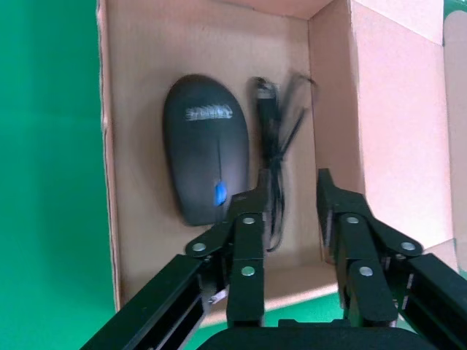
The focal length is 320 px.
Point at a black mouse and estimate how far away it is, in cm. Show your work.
Position in the image: (205, 127)
Edge pixels: (166, 154), (248, 142)
Apparent size = √((248 - 166)² + (154 - 142)²) = 83 px
Actual size ≈ 5.8 cm
Depth = focal length · actual size / apparent size = 320 · 5.8 / 83 = 22.4 cm
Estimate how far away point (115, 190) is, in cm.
21.3
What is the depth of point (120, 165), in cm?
21.5
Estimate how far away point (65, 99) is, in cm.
20.6
